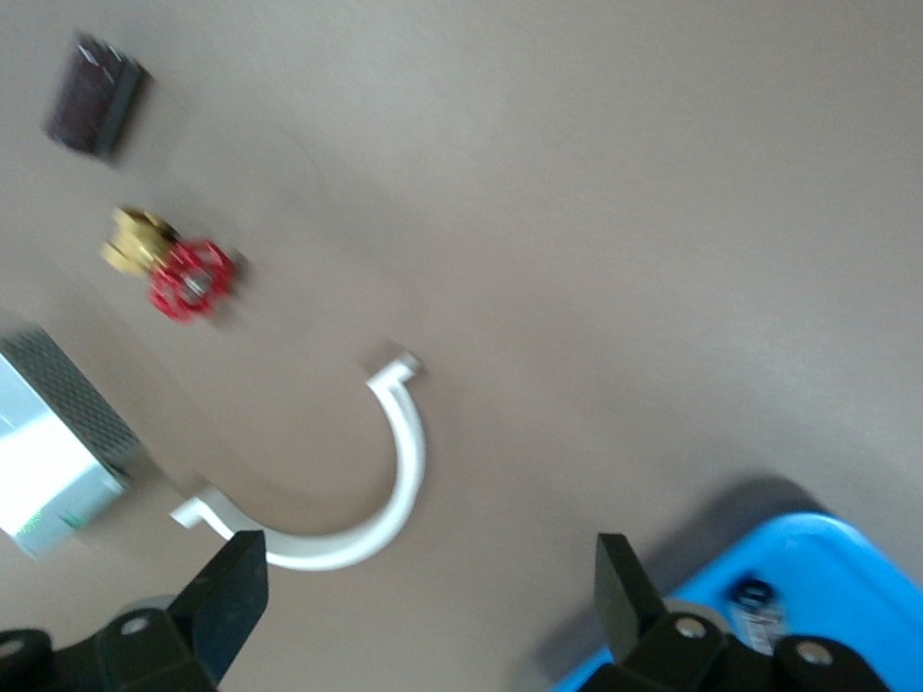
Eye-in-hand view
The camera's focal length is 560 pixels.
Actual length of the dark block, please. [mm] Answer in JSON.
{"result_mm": 62}
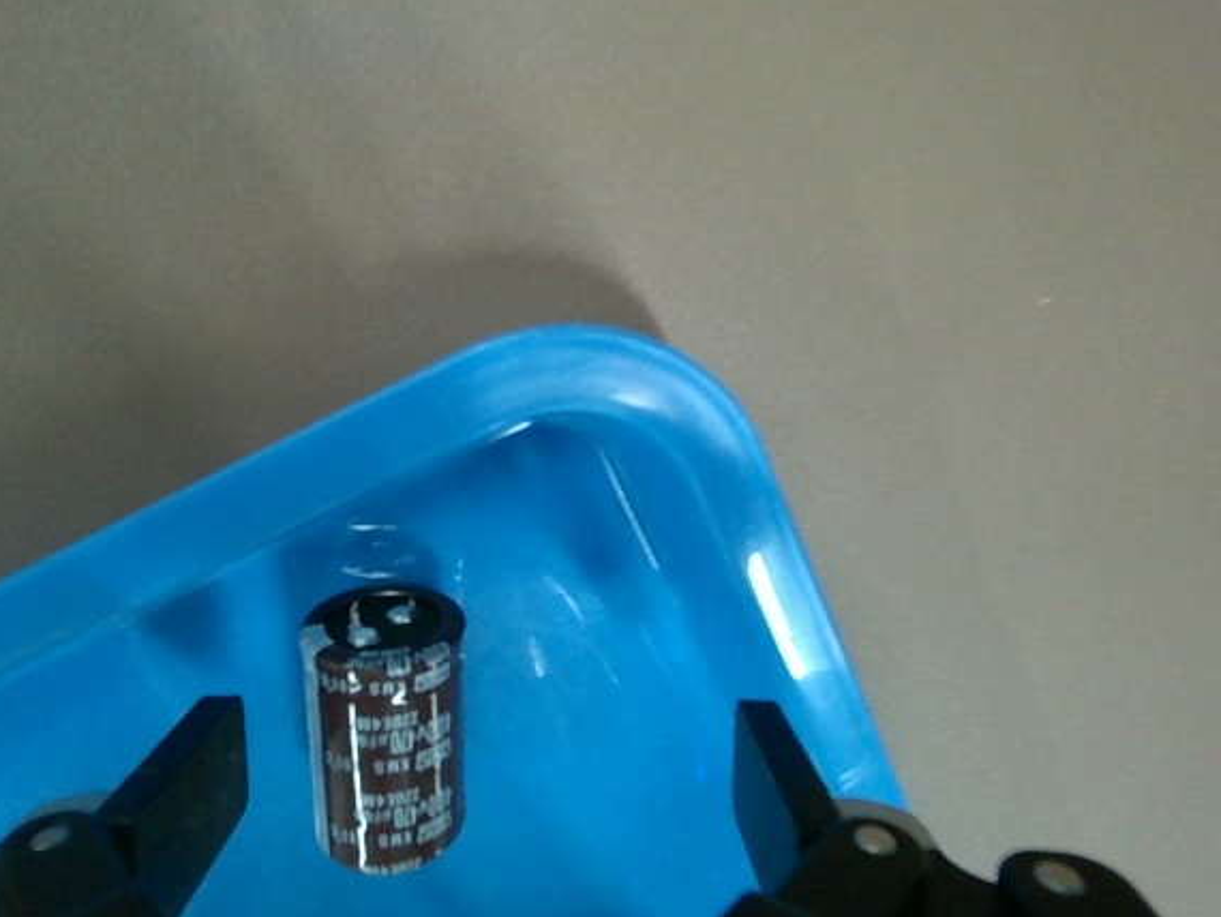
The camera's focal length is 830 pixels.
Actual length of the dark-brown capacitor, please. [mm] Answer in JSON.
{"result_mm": 54}
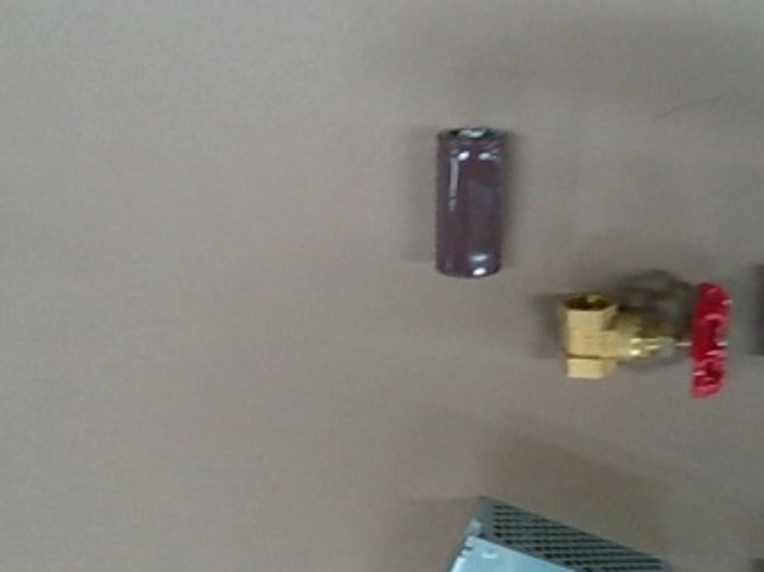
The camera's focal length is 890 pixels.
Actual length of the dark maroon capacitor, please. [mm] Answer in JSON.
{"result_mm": 64}
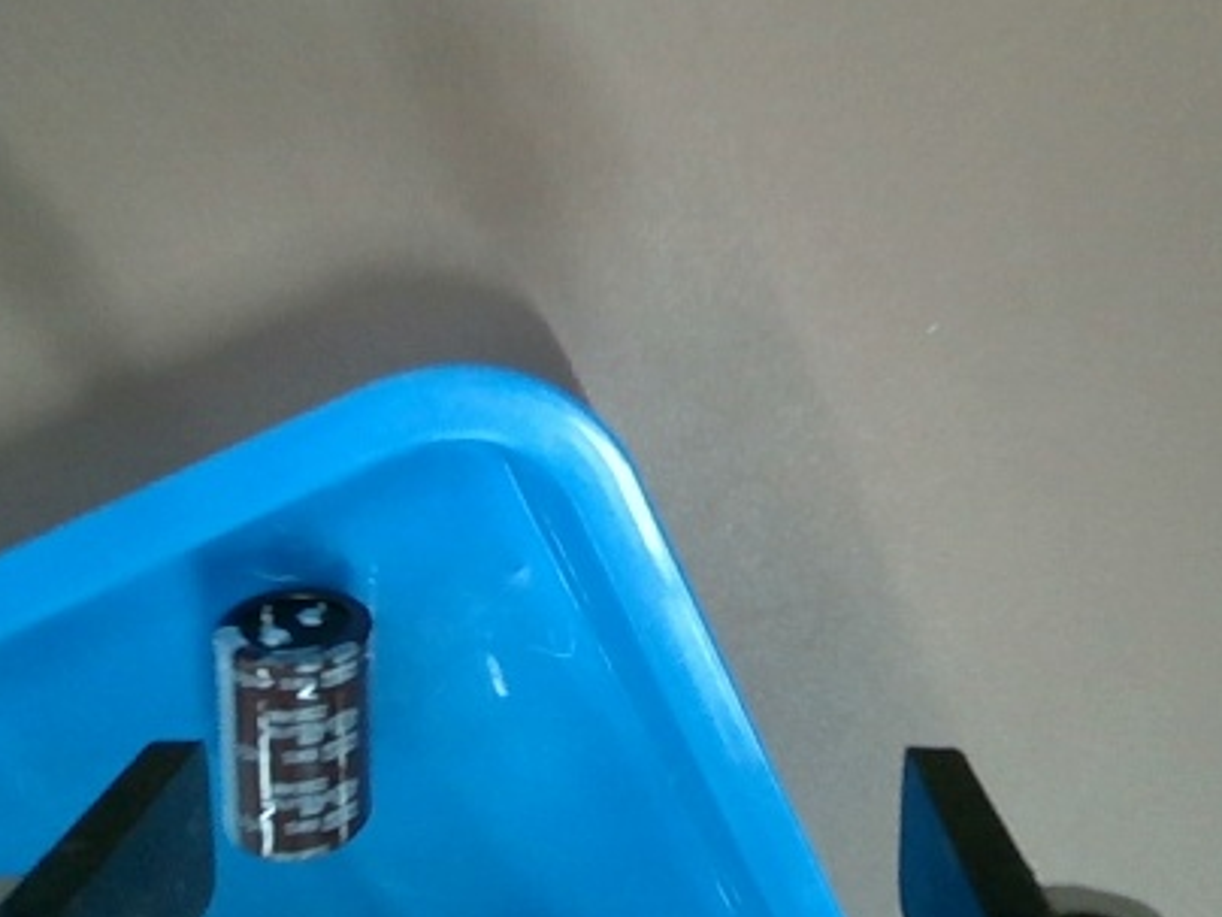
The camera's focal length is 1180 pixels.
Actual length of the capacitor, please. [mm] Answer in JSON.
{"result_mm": 52}
